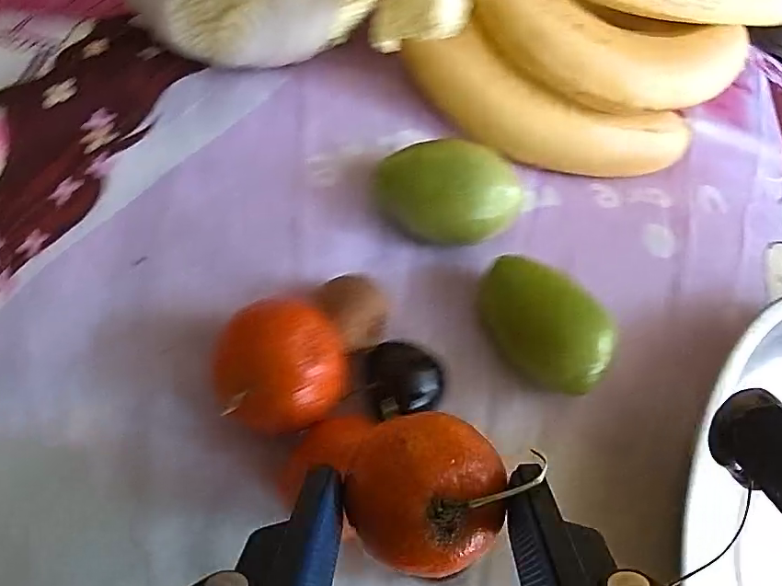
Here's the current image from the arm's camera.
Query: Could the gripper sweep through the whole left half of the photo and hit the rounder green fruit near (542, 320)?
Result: no
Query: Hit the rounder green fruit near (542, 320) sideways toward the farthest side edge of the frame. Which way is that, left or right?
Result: left
